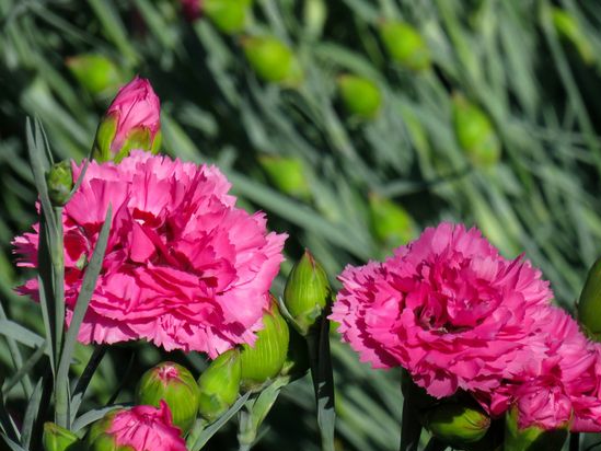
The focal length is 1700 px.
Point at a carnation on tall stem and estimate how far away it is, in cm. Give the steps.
Pixel: (164, 256)
Endpoints: (35, 223), (267, 293)
Apparent span = √((267 - 35)² + (293 - 223)²) = 242 px
True span ≈ 4.4 cm
Distance from the camera = focal length · true span / apparent span = 1700 · 4.4 / 242 = 30.9 cm
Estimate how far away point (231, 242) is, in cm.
31.2
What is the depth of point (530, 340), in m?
0.306
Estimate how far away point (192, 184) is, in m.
0.312
